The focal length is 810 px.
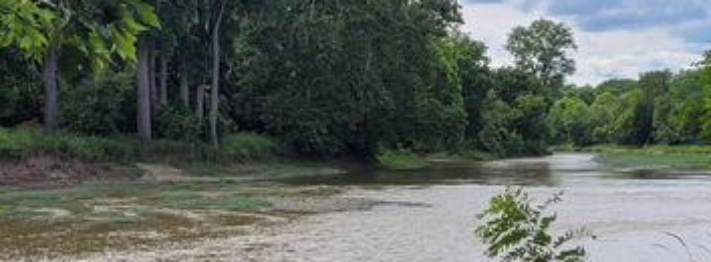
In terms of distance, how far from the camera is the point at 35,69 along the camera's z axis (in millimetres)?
35781

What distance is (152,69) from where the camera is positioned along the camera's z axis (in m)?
39.2

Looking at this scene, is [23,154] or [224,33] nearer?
[23,154]

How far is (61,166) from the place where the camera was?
30435 millimetres

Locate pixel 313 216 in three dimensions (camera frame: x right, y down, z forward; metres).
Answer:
(-1.01, 2.01, 19.03)

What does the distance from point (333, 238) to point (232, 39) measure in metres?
28.5

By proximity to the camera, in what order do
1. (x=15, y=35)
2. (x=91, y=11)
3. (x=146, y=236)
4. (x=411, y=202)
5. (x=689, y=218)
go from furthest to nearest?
(x=411, y=202)
(x=689, y=218)
(x=146, y=236)
(x=15, y=35)
(x=91, y=11)

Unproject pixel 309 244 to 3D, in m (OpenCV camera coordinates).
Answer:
(-0.81, 1.98, 14.07)

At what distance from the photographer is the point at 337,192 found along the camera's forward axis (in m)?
26.9

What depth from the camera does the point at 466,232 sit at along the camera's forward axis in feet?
52.2

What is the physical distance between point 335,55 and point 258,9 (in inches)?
256

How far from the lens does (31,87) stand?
36.8 meters

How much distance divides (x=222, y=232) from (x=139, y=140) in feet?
65.5

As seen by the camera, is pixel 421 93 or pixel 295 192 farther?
pixel 421 93

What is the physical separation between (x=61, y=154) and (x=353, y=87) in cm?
1961

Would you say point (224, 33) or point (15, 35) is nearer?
point (15, 35)

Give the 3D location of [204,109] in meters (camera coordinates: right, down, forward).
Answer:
(-7.99, -1.11, 42.59)

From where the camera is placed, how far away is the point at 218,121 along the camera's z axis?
135 feet

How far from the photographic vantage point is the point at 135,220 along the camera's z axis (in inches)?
693

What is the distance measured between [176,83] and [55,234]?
96.1ft

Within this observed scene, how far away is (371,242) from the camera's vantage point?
14441 millimetres

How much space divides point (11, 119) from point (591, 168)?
108 ft

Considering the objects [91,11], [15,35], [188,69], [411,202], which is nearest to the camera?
[91,11]
